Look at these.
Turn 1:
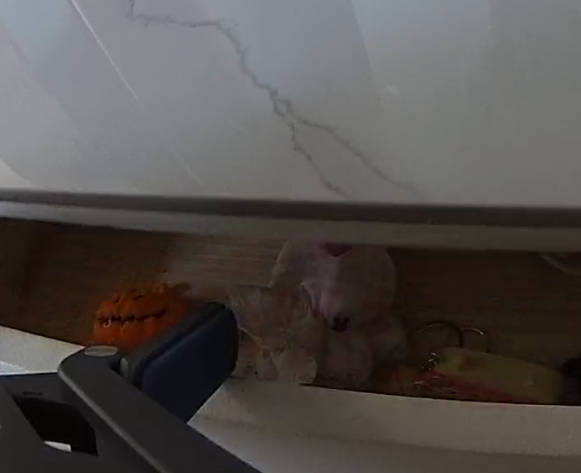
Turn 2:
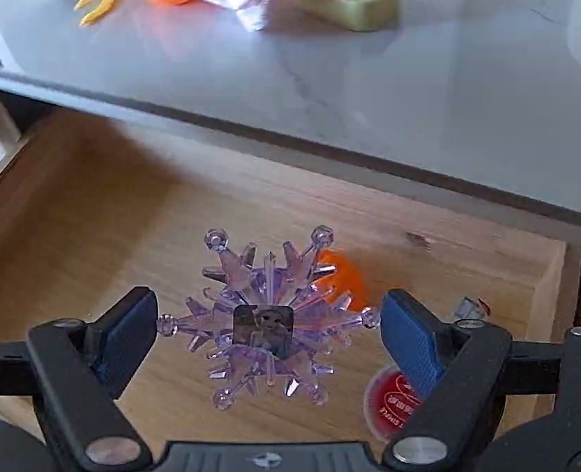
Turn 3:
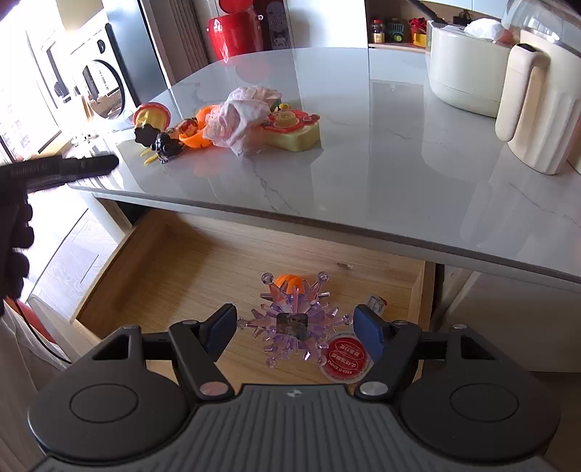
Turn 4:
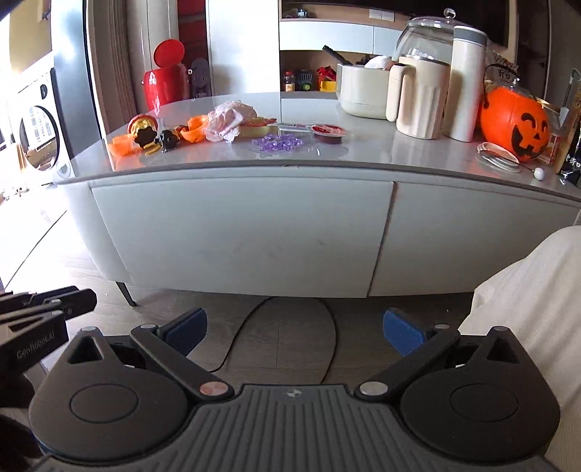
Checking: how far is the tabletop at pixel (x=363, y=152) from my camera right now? Around 316 millimetres
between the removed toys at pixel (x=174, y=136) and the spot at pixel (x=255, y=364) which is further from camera The spot at pixel (x=255, y=364)
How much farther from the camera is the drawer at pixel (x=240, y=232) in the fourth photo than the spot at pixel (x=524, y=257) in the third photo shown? 228 millimetres
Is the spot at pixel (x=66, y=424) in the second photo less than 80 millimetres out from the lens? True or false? True
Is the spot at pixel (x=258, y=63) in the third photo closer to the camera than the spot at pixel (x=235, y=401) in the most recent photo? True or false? False
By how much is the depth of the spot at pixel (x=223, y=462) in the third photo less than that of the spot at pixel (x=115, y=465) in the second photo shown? 21 millimetres
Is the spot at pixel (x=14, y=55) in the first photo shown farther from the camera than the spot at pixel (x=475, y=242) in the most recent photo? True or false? False
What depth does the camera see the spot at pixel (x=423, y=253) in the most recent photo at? Around 390 millimetres
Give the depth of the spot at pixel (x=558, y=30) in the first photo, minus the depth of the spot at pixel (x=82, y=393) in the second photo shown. 75 millimetres
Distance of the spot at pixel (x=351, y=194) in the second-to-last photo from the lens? Around 192 millimetres
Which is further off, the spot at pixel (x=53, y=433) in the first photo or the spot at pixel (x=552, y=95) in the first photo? The spot at pixel (x=552, y=95) in the first photo
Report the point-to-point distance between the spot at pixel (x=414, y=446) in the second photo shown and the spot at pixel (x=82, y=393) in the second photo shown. Around 48 millimetres
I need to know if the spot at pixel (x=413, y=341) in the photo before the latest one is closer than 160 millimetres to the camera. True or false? True
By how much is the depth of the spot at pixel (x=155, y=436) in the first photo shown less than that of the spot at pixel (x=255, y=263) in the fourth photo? 337 millimetres
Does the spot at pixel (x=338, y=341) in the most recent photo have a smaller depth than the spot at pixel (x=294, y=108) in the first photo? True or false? False
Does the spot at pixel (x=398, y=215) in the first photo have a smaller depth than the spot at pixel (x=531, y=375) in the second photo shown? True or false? False
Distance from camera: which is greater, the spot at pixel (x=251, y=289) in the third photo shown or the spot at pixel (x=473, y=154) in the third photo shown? The spot at pixel (x=251, y=289) in the third photo shown
